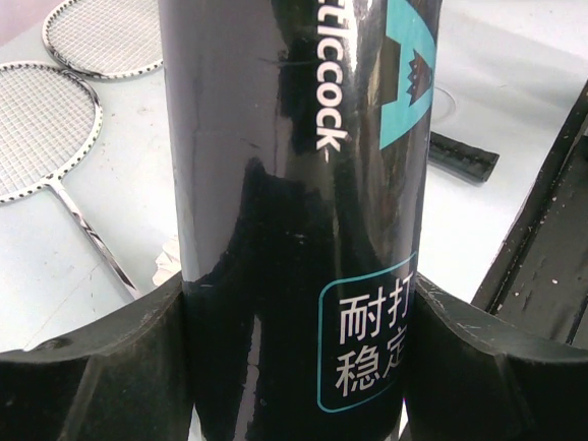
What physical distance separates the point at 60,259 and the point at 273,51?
40.4cm

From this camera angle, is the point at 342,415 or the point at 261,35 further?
the point at 342,415

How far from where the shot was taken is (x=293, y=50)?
7.0cm

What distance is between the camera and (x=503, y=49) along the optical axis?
0.502 m

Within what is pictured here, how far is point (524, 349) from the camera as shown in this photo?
0.221ft

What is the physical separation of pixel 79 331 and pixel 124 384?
19 mm

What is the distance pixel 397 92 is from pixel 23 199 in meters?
0.476

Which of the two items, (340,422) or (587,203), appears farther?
(587,203)

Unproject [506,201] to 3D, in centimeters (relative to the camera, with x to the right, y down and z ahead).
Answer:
(21.5, -1.9, 39.4)

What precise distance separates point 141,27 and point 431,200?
0.472 m

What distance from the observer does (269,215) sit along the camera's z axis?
79 millimetres

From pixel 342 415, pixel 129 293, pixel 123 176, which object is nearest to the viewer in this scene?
pixel 342 415

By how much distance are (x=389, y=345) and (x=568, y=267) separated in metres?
0.343

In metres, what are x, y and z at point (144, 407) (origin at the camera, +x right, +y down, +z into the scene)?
(-0.031, 0.039, 0.082)

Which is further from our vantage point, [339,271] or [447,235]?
[447,235]

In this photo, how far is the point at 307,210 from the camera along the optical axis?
7.8 cm

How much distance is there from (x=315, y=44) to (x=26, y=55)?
25.63 inches

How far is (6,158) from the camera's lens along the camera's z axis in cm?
46.7

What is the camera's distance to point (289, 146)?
75 millimetres

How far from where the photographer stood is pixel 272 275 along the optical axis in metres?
0.082

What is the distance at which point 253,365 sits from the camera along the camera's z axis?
9.0cm

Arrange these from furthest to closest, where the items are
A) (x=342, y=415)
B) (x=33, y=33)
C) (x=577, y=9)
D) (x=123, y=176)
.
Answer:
(x=33, y=33), (x=577, y=9), (x=123, y=176), (x=342, y=415)

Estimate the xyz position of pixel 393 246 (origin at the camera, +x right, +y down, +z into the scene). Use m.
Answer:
(0.022, 0.006, 0.087)
